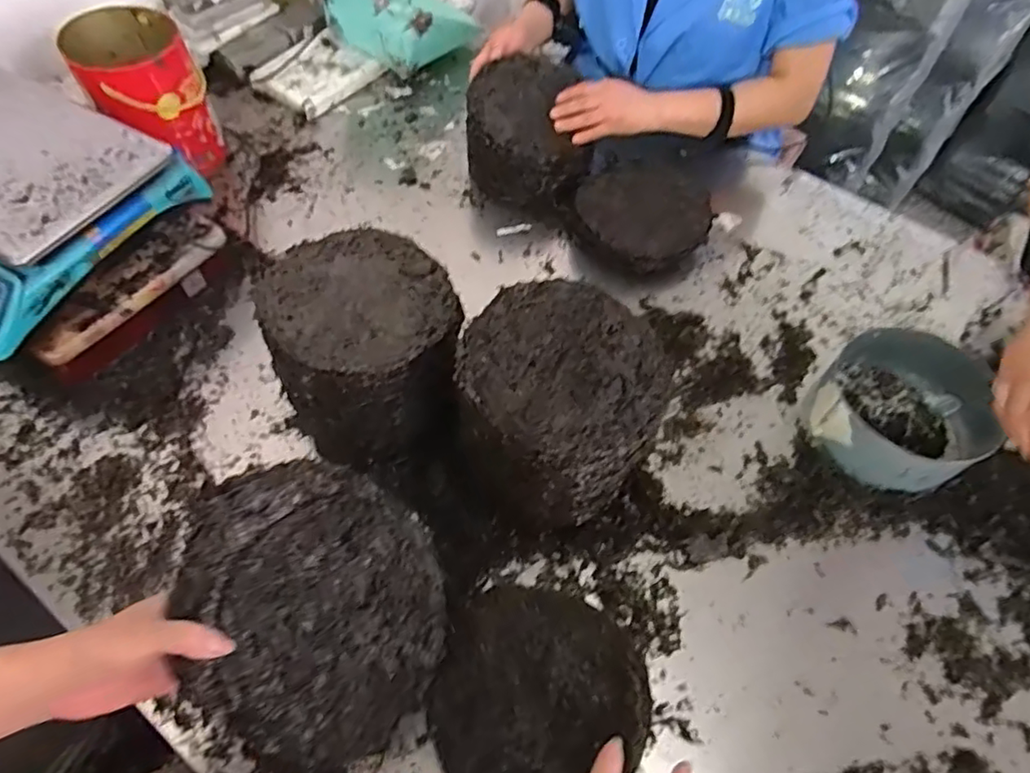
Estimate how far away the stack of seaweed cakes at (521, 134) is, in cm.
94.2
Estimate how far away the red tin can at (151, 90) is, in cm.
92.1
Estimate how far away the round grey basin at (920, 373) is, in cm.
73.5
